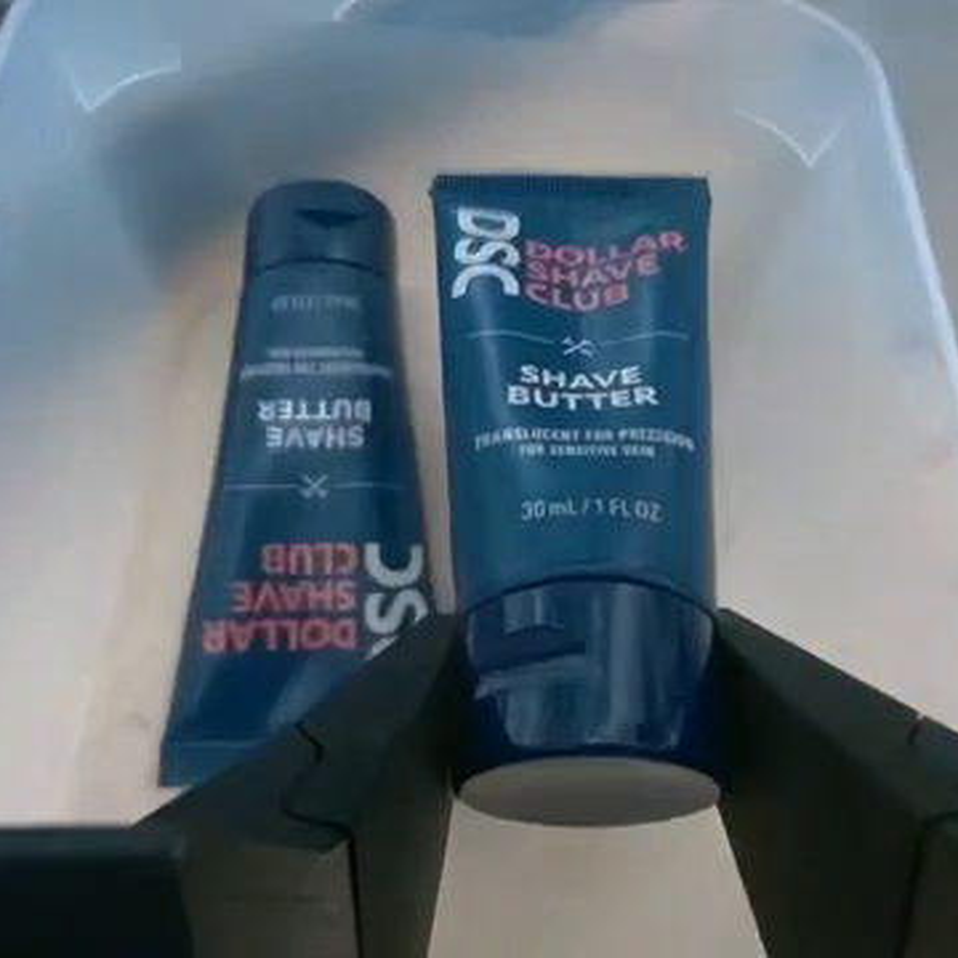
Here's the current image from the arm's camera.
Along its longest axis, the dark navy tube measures 8 cm.
